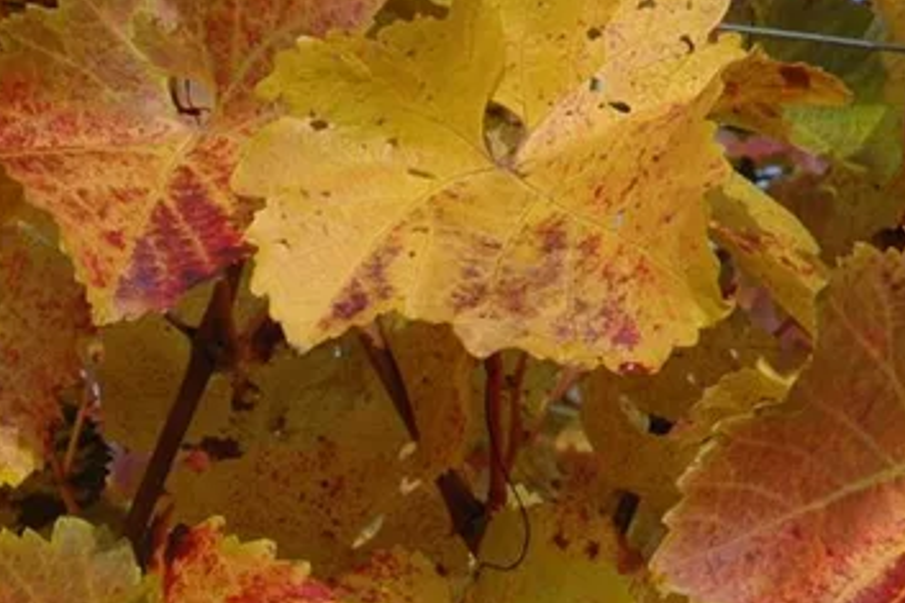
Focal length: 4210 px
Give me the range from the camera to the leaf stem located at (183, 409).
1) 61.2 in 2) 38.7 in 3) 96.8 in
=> 2
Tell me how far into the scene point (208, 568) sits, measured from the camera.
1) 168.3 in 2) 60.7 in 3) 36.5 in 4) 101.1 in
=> 3
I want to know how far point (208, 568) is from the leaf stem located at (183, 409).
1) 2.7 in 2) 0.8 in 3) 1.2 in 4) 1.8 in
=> 1
